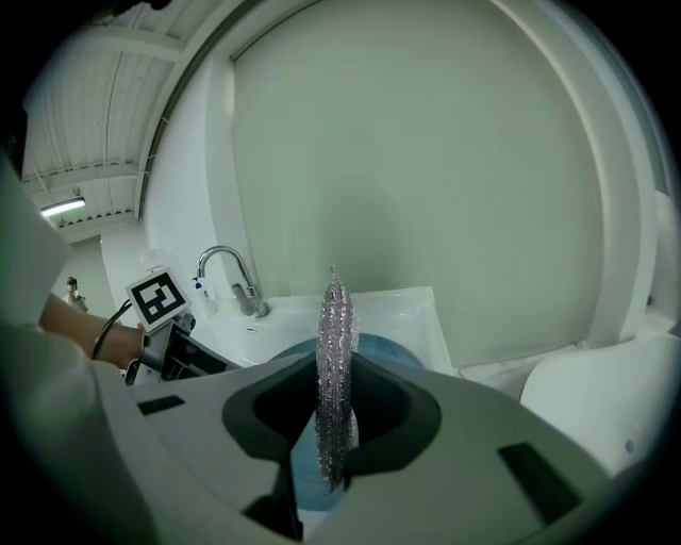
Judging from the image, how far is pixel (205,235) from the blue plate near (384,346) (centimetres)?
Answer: about 85 centimetres
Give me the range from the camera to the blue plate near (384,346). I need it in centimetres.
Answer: about 24 centimetres
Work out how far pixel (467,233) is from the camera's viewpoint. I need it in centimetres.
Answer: about 38 centimetres
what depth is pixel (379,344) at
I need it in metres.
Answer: about 0.25 metres
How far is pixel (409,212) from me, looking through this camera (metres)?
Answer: about 0.43 metres
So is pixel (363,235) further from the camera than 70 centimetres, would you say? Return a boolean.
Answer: false
